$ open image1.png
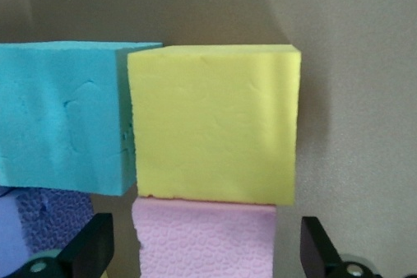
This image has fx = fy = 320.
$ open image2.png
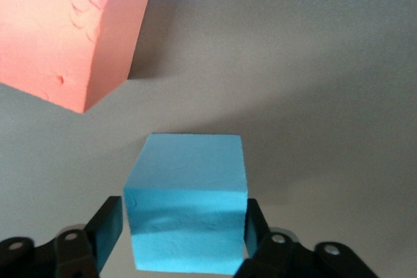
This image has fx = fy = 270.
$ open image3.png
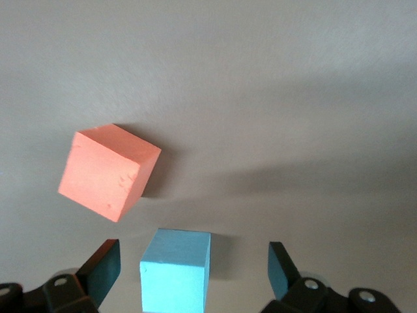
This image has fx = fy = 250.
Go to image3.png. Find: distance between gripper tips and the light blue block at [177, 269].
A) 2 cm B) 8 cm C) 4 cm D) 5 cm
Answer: B) 8 cm
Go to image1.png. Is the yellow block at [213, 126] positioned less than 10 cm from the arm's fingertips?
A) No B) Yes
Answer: B) Yes
